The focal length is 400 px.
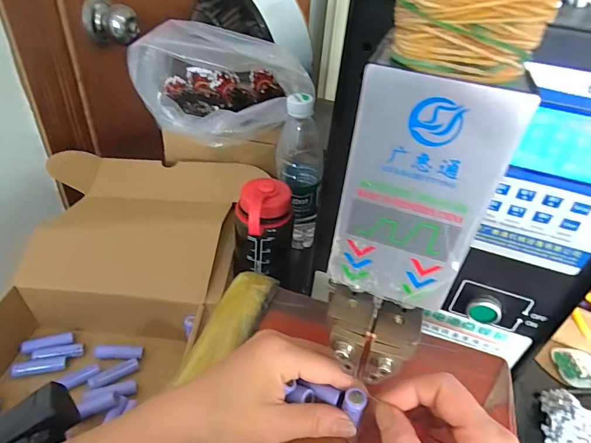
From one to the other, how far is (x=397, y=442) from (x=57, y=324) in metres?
0.45

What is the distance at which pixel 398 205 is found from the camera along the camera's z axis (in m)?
0.20

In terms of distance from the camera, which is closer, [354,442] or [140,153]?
[354,442]

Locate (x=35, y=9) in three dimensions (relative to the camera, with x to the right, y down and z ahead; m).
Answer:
(-0.338, -0.275, 0.516)

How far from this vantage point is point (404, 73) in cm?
16.3

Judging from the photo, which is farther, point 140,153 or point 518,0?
point 140,153

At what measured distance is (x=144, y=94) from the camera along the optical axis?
1.715ft

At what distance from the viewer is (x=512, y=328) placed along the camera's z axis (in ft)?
1.24

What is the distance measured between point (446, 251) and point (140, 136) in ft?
2.27

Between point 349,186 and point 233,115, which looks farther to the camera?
point 233,115

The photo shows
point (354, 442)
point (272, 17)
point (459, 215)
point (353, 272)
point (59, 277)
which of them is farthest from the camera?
point (272, 17)

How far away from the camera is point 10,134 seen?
0.59m

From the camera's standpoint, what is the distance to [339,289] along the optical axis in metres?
0.26

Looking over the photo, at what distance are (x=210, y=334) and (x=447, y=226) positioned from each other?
223 mm

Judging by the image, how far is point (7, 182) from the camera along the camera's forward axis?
59.4 centimetres

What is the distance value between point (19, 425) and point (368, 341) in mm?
235

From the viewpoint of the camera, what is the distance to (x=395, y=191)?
0.19m

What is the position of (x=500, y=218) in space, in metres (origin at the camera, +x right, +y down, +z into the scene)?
(0.162, -0.003, 0.314)

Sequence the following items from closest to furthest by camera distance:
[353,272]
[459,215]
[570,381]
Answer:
1. [459,215]
2. [353,272]
3. [570,381]

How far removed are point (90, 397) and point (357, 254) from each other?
31.8cm

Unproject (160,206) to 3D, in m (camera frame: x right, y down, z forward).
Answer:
(-0.221, -0.025, 0.651)

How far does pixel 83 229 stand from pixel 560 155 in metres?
0.56

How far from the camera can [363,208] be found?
0.20 metres
